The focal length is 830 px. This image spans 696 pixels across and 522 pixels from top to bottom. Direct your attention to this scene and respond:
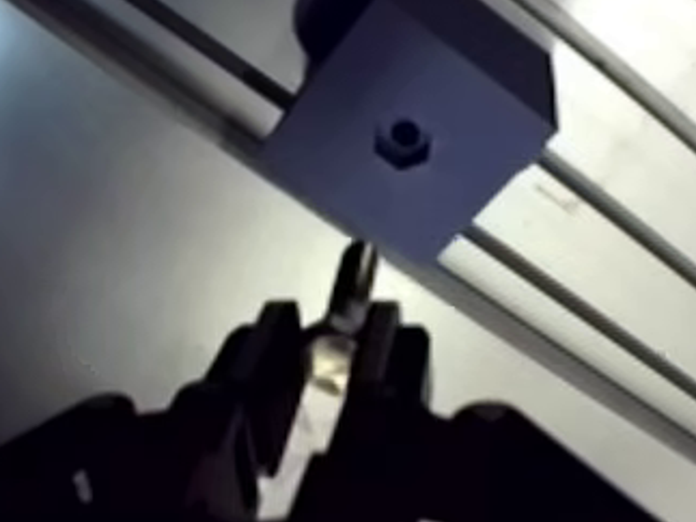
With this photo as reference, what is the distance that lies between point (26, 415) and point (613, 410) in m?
0.353

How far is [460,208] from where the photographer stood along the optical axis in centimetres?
28.4

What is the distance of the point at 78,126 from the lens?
0.364 meters

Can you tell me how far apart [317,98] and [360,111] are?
0.049 ft

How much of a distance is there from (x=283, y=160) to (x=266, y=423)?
0.495 feet

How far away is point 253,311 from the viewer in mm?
408

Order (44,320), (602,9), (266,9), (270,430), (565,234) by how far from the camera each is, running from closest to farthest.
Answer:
(270,430), (602,9), (266,9), (565,234), (44,320)

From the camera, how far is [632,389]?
408 mm

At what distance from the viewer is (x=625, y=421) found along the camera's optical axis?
407 millimetres

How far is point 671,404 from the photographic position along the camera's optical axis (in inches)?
16.14

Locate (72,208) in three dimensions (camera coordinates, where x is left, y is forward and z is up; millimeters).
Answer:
(137, 393, 25)

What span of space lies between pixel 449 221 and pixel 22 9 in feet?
0.695

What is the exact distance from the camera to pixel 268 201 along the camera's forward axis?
369 mm

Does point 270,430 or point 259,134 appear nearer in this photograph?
point 270,430

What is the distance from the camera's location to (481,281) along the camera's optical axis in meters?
0.387

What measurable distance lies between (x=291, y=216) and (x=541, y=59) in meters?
0.133

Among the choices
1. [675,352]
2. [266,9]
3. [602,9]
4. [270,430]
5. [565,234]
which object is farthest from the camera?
[675,352]

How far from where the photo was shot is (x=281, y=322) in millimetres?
167

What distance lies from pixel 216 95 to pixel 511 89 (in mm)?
148

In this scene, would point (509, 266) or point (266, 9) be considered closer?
point (266, 9)

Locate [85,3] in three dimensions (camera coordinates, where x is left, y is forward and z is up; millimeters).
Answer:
(120, 343, 113)

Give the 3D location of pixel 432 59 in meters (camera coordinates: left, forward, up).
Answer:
(-0.026, 0.256, 0.064)

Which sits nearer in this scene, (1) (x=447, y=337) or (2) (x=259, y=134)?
(2) (x=259, y=134)
